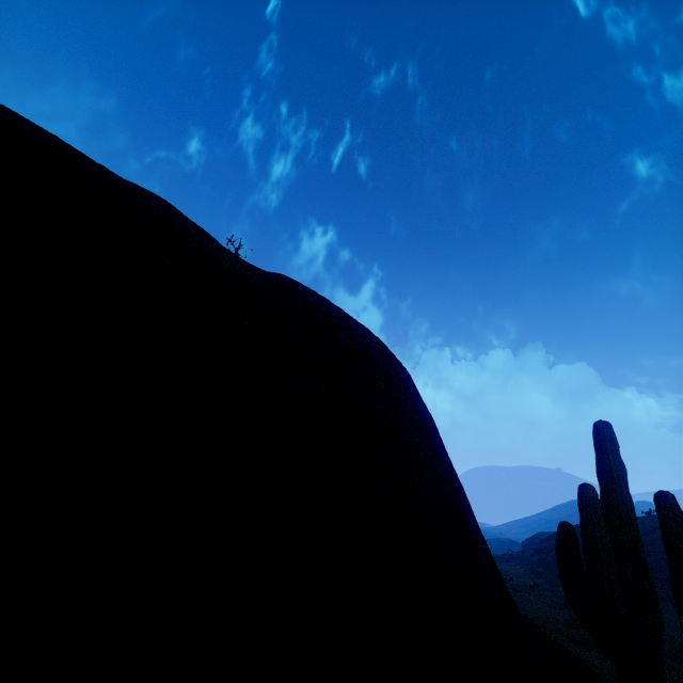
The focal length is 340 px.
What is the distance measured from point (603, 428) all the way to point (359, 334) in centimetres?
469

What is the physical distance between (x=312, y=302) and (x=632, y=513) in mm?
5911

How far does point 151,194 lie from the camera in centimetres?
604

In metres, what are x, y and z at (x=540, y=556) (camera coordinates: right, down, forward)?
(17.00, 18.37, 29.17)

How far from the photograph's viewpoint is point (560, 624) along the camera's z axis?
10695 mm

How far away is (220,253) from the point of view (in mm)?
2490

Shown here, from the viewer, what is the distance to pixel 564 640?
9188 mm

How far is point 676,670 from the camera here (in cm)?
816

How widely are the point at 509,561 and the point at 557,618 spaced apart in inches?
1031

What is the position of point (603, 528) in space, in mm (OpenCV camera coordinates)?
(3764, 2691, 4906)

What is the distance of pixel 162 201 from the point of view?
6203 millimetres

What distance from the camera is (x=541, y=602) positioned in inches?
592

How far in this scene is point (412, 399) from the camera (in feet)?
13.8

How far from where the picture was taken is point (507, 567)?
98.1 ft

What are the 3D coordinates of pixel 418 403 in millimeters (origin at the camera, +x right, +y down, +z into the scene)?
(971, 783, 4285)
